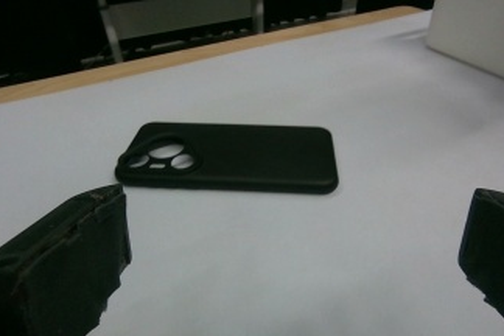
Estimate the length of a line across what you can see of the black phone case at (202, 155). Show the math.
Physical size ≈ 16.0 cm
Opposite edges: (125, 152), (335, 161)
Size in the image = √((335 − 125)² + (161 − 152)²) = 210 px
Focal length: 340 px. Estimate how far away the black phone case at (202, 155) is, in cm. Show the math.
Depth = focal length × physical size / size in the image = 340 × 16.0 / 210 = 25.9 cm
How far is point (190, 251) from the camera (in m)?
0.205
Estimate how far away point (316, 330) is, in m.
0.169
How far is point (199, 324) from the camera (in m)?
0.171
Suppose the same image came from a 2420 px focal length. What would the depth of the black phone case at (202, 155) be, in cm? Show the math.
Depth = focal length × physical size / size in the image = 2420 × 16.0 / 210 = 184.4 cm
